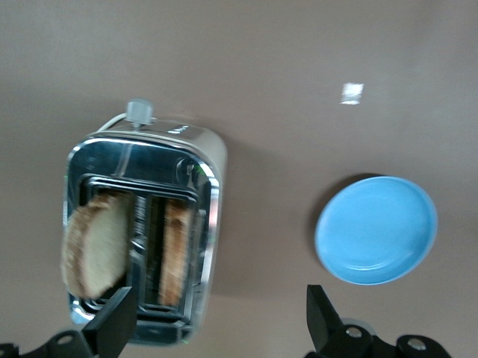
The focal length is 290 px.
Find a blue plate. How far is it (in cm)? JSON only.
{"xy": [376, 231], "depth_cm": 49.2}
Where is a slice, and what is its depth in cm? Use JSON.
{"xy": [95, 239], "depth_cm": 26.0}
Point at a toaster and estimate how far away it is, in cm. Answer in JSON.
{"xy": [153, 159], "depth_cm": 27.0}
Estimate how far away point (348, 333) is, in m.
0.103
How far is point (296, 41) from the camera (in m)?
0.408
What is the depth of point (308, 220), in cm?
49.0
